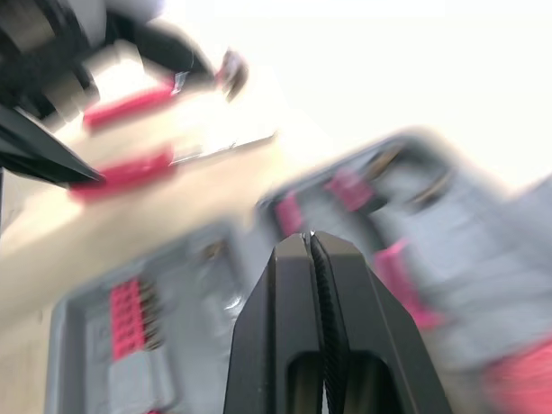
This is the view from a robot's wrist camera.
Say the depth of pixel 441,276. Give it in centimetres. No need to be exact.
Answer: 18 cm
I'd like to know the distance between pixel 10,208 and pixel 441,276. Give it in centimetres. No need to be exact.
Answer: 39 cm
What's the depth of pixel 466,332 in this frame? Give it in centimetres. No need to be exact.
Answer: 16 cm
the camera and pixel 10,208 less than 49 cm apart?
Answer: Yes
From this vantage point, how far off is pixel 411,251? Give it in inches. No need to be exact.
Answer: 8 in
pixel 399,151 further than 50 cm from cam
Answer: No
